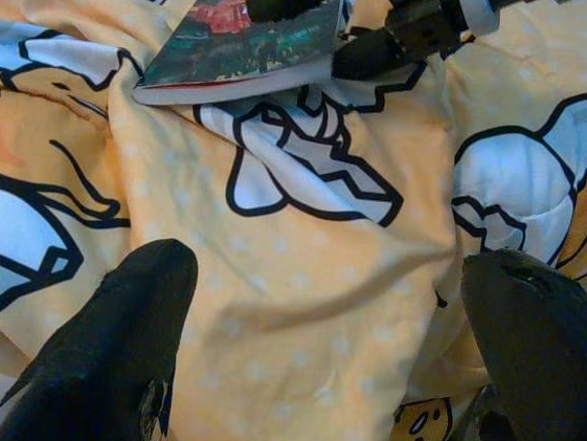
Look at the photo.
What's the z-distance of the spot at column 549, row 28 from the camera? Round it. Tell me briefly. The camera sees the spot at column 549, row 28 at a depth of 14 in.
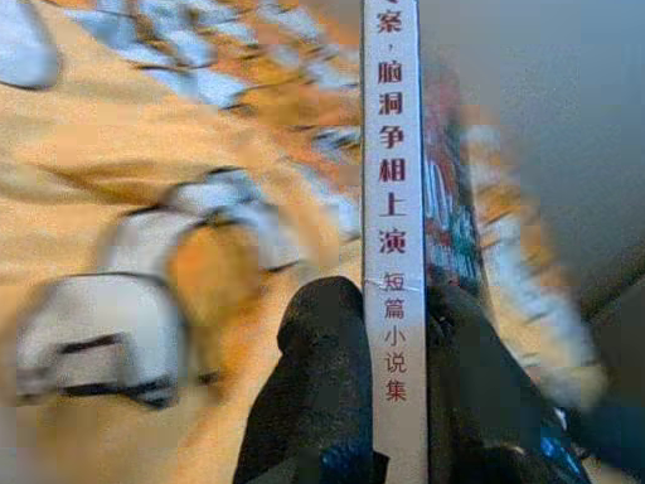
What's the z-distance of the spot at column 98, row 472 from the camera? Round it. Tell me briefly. The camera sees the spot at column 98, row 472 at a depth of 10 in.
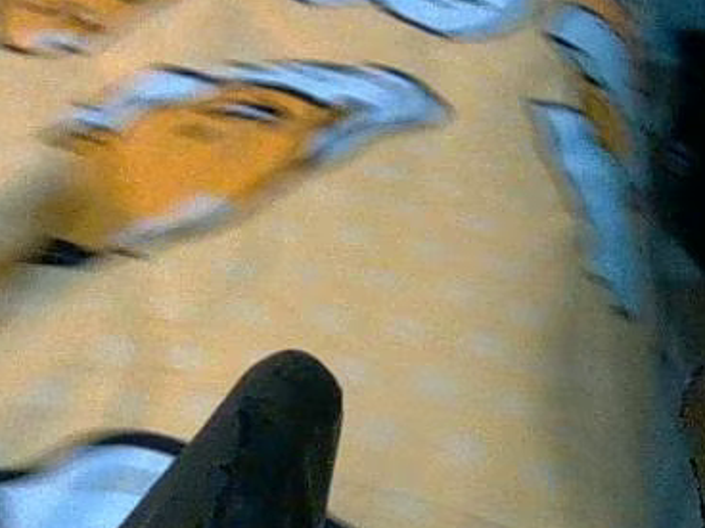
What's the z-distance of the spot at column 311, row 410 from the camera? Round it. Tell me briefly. The camera sees the spot at column 311, row 410 at a depth of 4 in.
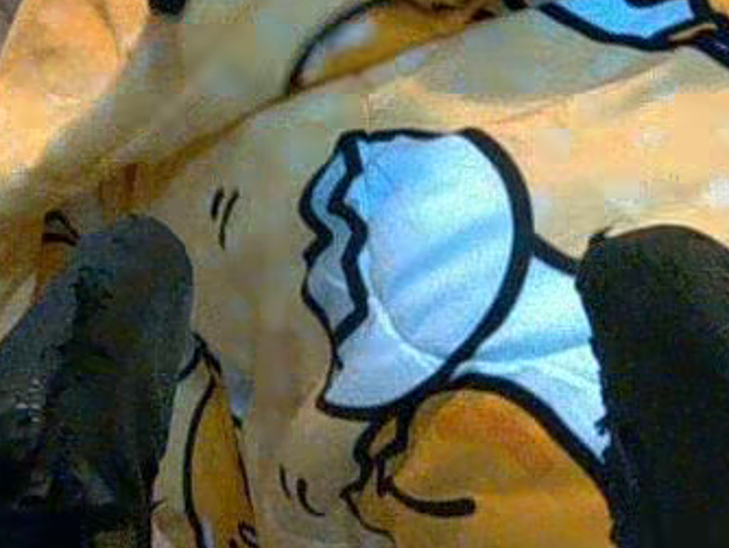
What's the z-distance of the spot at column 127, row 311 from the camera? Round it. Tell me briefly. The camera sees the spot at column 127, row 311 at a depth of 3 in.
